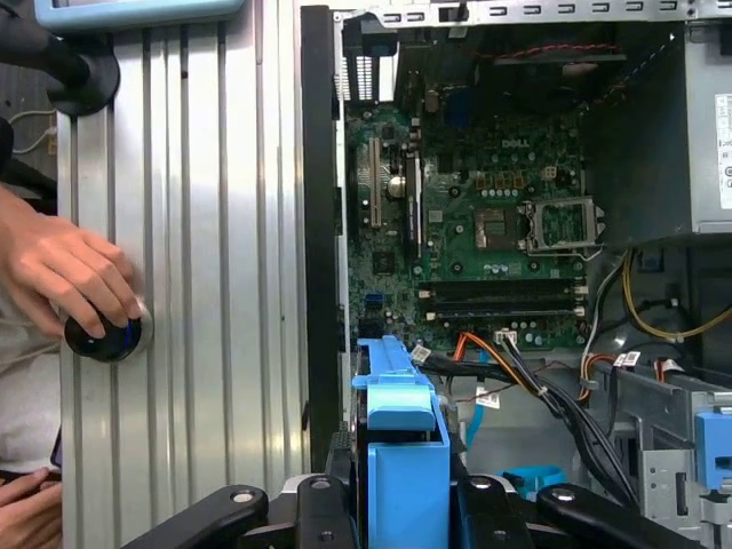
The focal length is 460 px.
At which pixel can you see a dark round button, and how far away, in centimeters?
(104, 334), 41.6 centimeters

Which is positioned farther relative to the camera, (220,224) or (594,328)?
(220,224)

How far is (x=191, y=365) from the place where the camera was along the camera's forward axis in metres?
0.469

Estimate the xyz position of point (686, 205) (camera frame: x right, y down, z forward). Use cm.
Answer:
(22.0, -5.1, 30.5)

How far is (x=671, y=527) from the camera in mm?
295

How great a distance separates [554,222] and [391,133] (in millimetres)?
181

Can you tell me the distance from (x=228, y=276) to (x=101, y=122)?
8.41 inches

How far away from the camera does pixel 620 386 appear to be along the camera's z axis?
0.375 meters

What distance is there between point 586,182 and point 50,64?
1.727ft

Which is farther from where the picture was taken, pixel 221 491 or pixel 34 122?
pixel 34 122

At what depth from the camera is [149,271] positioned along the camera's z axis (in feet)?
1.547

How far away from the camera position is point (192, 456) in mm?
467

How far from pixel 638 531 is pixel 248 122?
0.470m

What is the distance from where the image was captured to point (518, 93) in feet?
1.153

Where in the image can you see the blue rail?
(399,458)

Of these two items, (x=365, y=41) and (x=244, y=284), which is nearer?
(x=365, y=41)

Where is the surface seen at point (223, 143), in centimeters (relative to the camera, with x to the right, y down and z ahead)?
(-14.6, -14.2, 47.2)

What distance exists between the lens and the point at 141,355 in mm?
469

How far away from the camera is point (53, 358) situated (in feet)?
2.273
